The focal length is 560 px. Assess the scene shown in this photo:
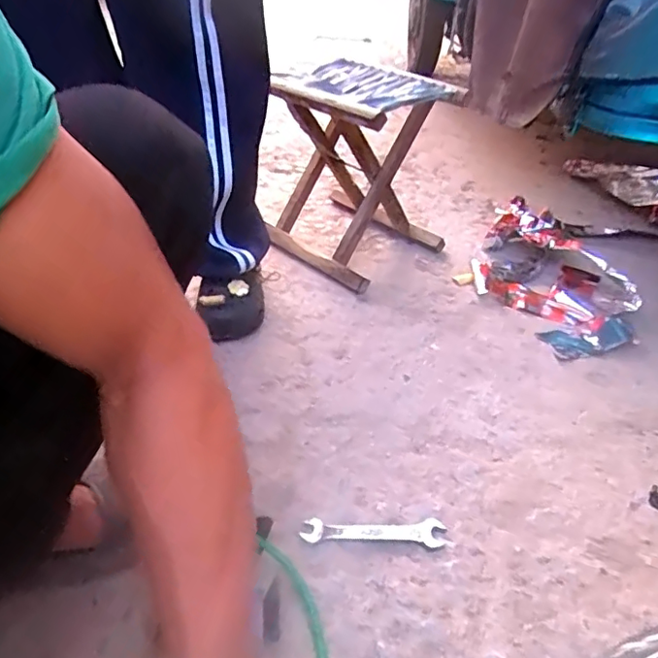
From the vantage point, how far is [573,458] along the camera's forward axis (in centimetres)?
70.3

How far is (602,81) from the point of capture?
91.8 cm

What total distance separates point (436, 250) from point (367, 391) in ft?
1.402

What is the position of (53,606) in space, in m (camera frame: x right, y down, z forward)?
(-0.260, 0.262, 0.527)

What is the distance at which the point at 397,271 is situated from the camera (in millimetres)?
1055

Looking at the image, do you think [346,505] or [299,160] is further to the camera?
[299,160]

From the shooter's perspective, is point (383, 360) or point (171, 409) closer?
point (171, 409)

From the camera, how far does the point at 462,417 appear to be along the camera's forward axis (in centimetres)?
74.9

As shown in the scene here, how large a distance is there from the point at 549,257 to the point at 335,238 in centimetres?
41.9

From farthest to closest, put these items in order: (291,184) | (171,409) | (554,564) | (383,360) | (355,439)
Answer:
(291,184) > (383,360) > (355,439) > (554,564) > (171,409)

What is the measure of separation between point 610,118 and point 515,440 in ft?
2.200

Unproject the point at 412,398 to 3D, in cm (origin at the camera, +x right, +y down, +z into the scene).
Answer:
(11.8, 9.7, 78.0)

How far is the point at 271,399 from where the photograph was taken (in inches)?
29.93

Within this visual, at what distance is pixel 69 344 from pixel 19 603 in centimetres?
38.2

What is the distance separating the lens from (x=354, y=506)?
63.3 centimetres

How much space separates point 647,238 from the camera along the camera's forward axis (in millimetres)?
1220

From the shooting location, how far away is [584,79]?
3.104 feet

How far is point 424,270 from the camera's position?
106.3 centimetres

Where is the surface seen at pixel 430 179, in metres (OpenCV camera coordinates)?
(0.257, -0.380, 1.409)

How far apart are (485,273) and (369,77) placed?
43.5 centimetres

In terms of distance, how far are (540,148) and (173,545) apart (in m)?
1.696

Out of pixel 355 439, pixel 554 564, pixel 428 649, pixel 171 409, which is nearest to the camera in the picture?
pixel 171 409

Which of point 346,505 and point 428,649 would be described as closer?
point 428,649
